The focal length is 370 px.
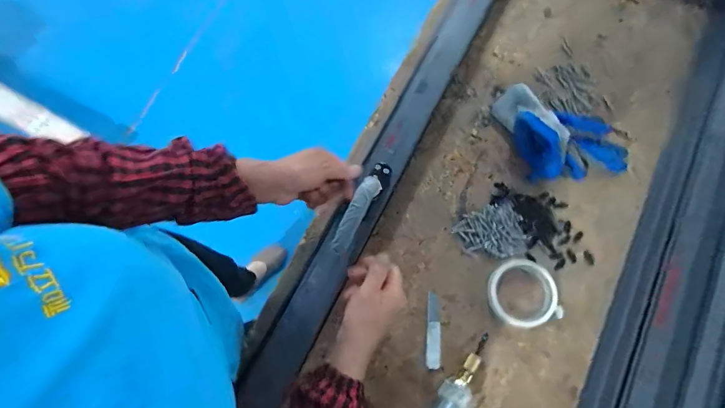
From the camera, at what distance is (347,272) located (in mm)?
485

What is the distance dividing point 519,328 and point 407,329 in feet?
0.542

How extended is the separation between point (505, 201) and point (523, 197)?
1.21 inches

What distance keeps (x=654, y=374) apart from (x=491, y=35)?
1.962 ft

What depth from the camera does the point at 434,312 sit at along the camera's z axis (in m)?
0.553

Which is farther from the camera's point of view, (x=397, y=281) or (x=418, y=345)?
(x=418, y=345)

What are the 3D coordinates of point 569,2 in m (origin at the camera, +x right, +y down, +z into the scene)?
(0.382, -0.370, 0.680)

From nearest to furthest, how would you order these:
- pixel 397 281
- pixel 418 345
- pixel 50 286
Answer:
1. pixel 50 286
2. pixel 397 281
3. pixel 418 345

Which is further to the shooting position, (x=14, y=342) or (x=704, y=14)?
(x=704, y=14)

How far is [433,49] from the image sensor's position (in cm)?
61.8

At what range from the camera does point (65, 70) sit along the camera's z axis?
172.5 cm

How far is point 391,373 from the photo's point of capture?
20.92 inches

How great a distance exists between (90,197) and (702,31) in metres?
0.965

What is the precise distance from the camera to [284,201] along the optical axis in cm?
47.9

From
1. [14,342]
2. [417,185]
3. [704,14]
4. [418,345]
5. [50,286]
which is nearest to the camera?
[14,342]

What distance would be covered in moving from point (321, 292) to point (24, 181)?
324mm

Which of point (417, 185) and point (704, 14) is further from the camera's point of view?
point (704, 14)

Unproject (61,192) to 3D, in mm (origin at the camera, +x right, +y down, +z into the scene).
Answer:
(-265, -10, 325)

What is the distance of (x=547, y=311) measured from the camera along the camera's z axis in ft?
1.728

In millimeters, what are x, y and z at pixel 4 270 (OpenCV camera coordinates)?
(-190, 35, 196)

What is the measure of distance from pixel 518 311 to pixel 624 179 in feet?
0.924

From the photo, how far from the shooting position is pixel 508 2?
69.8 cm

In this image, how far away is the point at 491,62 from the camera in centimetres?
68.1
